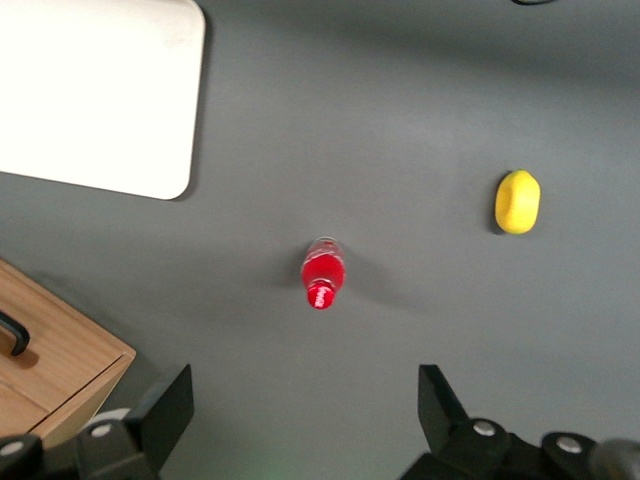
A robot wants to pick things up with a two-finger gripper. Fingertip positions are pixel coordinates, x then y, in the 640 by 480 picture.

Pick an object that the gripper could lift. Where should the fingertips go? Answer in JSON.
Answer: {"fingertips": [[294, 271], [352, 288]]}

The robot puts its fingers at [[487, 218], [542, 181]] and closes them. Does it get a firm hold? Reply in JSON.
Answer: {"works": true}

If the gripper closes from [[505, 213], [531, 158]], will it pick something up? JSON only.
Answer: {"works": false, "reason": "finger_hits_object"}

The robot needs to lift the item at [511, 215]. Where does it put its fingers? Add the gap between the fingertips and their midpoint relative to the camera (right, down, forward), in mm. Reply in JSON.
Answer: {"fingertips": [[485, 198], [544, 206]], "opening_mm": 83, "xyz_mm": [261, -52, 527]}

